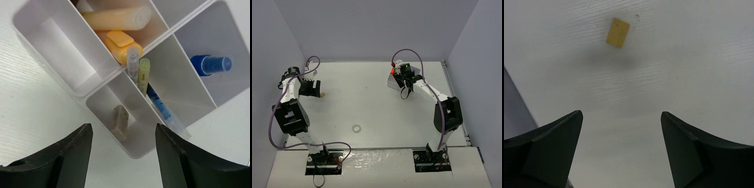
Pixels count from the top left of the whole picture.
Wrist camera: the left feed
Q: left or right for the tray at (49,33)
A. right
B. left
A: B.
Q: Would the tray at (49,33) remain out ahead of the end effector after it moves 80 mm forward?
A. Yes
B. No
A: A.
